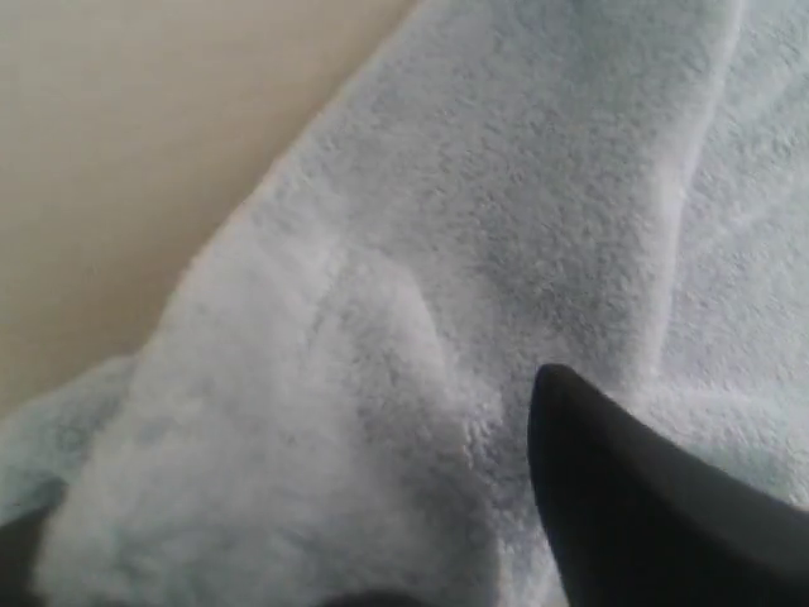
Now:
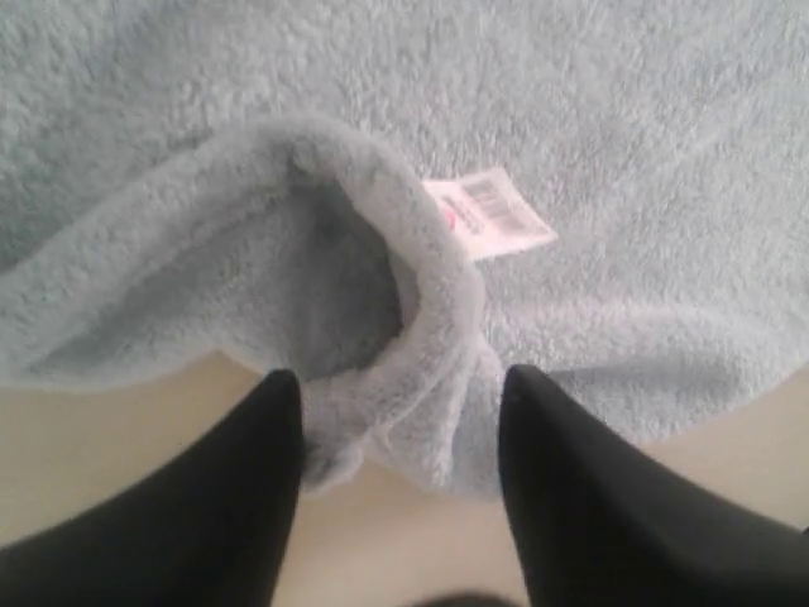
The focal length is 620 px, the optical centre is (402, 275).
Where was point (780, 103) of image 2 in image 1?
out of view
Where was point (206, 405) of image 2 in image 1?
hidden
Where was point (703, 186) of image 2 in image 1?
[742, 268]
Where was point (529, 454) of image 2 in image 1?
on the gripper
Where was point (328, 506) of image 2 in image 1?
out of view
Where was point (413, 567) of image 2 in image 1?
out of view
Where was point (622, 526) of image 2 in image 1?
on the gripper
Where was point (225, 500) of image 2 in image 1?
on the gripper
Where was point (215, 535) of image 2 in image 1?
on the gripper
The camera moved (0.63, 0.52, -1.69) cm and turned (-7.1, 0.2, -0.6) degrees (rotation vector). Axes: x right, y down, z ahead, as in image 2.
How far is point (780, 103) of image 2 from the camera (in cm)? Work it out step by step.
Same point in image 1: out of view, so can't triangulate
Depth by eye ~ 26.1 cm
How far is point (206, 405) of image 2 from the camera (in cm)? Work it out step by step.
Same point in image 1: hidden, so can't triangulate
Depth by eye ~ 17.8 cm
